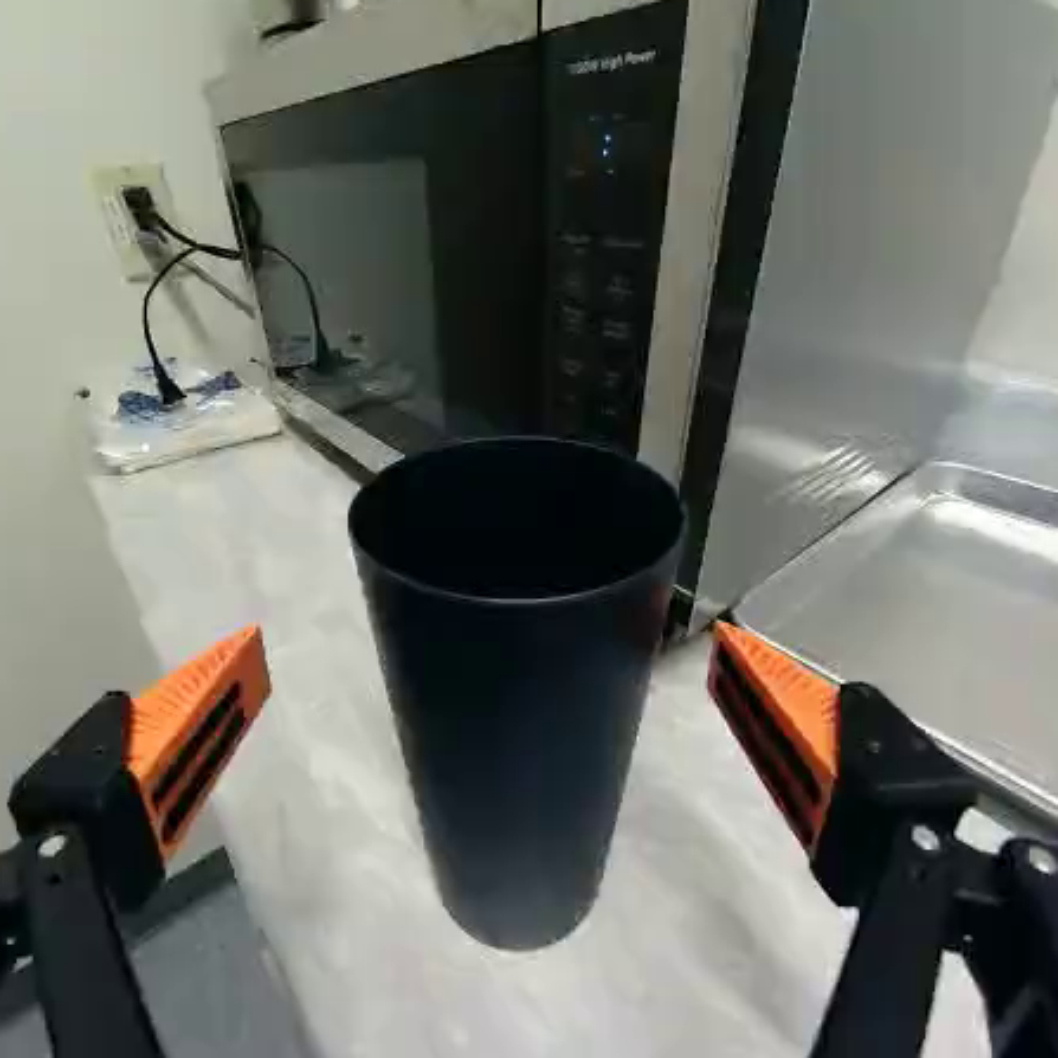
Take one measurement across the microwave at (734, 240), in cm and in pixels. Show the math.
Real size ≈ 47.7 cm
Edge pixels: (310, 31), (964, 353)
Size in pixels = √((964 − 310)² + (353 − 31)²) = 729 px
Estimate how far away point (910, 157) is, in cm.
24.3
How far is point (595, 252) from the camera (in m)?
0.222
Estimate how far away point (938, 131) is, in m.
0.253
